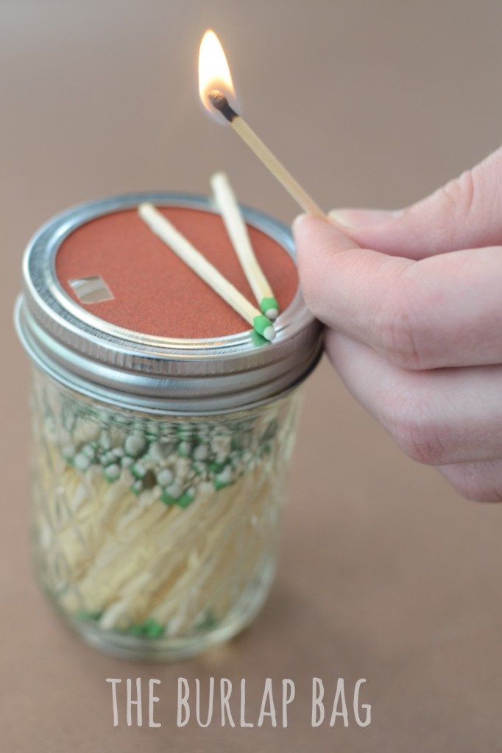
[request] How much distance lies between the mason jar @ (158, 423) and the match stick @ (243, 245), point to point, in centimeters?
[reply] 5.5 cm or so.
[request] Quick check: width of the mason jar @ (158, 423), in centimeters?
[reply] It measures about 6.5 cm.
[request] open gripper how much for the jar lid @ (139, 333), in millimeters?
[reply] Probably around 71 mm.
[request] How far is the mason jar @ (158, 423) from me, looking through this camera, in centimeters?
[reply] It's about 33.4 cm away.
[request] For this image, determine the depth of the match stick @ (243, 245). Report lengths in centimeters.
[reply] Around 36.0 cm.
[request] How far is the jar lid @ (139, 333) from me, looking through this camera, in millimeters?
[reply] Its depth is about 330 mm.
